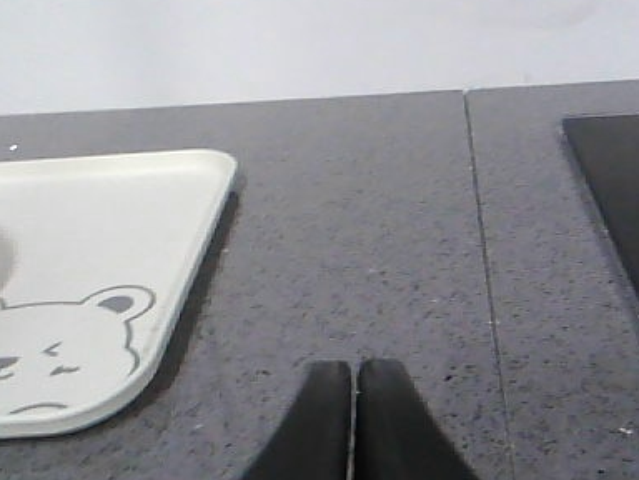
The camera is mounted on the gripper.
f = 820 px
Distance of the tray at (138, 199) from camera < 36 cm?
no
Now determine: the surface at (227, 4) or the surface at (143, 330), which is farther from the camera?
the surface at (227, 4)
How much distance separates the camera from the surface at (212, 160)?
53.9 cm
How much distance separates the camera from the surface at (554, 360)?
32.9 cm
how far the tray at (138, 199) from the surface at (143, 330)
15.5 cm
